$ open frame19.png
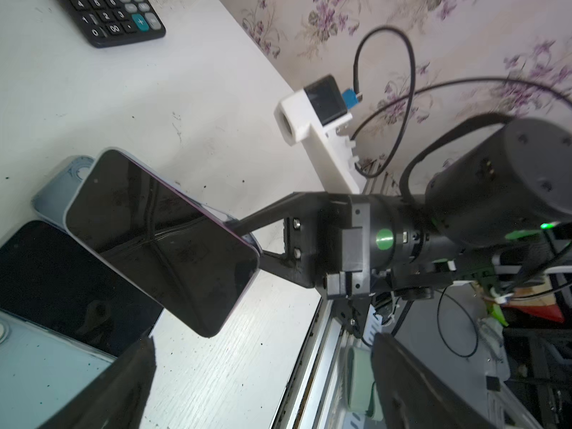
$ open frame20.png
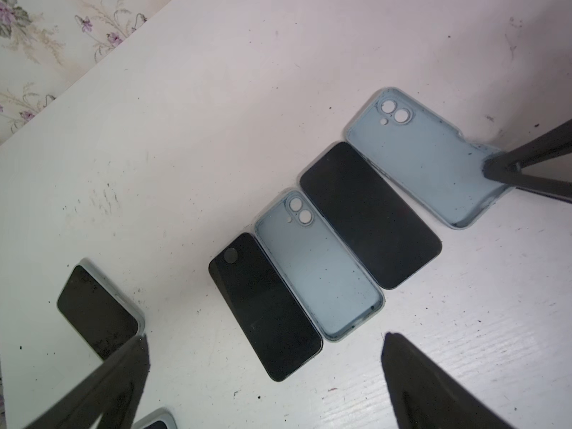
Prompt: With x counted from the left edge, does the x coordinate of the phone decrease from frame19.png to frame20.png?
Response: No.

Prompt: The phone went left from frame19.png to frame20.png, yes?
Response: No.

